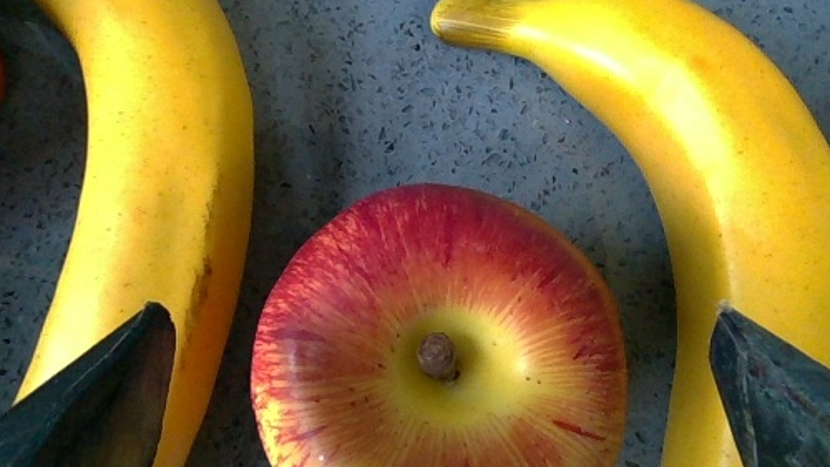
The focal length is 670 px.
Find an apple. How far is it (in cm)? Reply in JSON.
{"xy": [440, 371], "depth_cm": 11.2}
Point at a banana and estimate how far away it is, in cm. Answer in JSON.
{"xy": [726, 142], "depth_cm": 15.1}
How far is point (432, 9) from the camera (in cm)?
19.8
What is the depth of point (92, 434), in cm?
7.7
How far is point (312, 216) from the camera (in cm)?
17.8
